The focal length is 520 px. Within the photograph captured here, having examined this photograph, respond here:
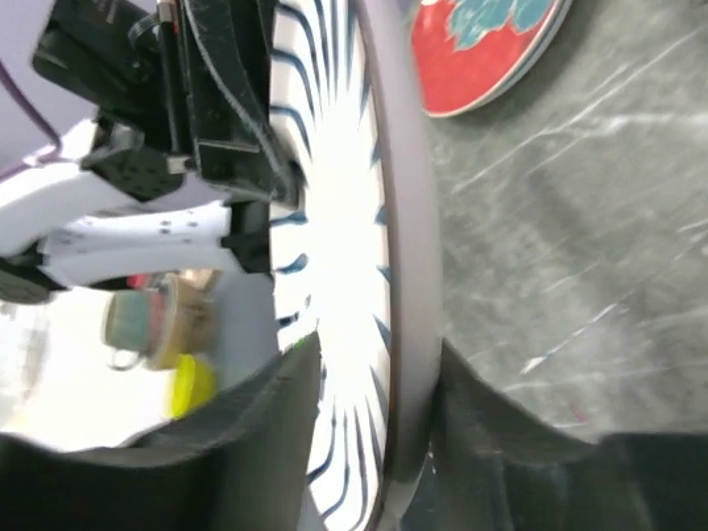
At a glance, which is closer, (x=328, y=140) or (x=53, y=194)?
(x=328, y=140)

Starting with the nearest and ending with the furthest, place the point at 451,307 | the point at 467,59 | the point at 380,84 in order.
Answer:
the point at 380,84 < the point at 451,307 < the point at 467,59

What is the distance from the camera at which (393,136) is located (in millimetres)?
108

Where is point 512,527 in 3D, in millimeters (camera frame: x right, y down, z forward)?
(17, 28, 52)

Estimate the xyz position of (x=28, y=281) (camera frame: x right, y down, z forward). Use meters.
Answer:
(-0.321, 0.016, 0.529)

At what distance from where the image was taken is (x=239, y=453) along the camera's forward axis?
0.072 metres

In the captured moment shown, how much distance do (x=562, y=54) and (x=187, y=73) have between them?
0.306 metres

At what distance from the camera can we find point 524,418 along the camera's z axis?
8.3 centimetres

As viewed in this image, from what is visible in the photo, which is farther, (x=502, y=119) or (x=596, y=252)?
(x=502, y=119)

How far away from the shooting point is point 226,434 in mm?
77

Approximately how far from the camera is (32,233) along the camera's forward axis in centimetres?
48.2

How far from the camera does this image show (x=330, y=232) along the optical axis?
213mm

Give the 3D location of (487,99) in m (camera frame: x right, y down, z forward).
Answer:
(0.119, -0.147, 0.456)

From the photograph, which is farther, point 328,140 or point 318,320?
point 318,320

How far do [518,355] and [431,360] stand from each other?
297mm

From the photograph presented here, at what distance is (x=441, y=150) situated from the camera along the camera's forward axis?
533mm

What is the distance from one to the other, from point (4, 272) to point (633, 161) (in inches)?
21.92

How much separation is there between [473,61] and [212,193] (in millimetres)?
512

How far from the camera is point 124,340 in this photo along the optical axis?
35.08 inches

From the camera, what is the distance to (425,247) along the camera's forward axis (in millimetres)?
107

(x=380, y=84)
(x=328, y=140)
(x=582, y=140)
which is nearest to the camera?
(x=380, y=84)

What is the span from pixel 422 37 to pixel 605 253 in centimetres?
33.9

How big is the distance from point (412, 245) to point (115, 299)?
911mm
